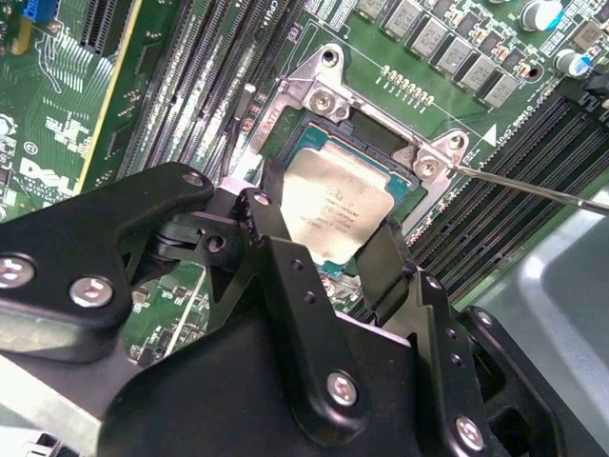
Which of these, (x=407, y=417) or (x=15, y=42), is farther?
(x=15, y=42)

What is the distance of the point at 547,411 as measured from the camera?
0.086 metres

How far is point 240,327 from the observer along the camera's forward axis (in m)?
0.073

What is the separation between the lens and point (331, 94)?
0.128 m

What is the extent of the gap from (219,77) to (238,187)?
0.128 ft

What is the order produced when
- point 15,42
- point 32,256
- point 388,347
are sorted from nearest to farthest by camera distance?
1. point 32,256
2. point 388,347
3. point 15,42

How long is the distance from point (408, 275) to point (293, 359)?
66mm

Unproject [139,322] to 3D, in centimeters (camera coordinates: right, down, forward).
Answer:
(-8.6, 5.0, 19.7)

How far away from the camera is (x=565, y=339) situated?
0.453ft

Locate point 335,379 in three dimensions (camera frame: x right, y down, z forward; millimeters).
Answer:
(5, 25, 62)

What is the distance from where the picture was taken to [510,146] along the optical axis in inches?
5.59

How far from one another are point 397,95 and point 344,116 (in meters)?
0.020

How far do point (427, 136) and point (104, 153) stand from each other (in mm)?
113

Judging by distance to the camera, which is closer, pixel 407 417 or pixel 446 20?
pixel 407 417

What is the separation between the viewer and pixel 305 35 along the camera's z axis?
123 mm

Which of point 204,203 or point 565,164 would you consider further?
point 565,164

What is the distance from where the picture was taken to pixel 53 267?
2.40 inches

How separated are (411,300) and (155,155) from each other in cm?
10.7

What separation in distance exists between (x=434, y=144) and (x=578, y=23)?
5.6 cm

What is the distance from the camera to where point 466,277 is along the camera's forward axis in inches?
6.80

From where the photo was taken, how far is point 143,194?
8.9cm

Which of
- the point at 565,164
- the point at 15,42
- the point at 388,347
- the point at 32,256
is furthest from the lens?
the point at 565,164

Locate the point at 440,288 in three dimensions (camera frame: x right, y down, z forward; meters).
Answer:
(0.041, 0.019, 0.113)
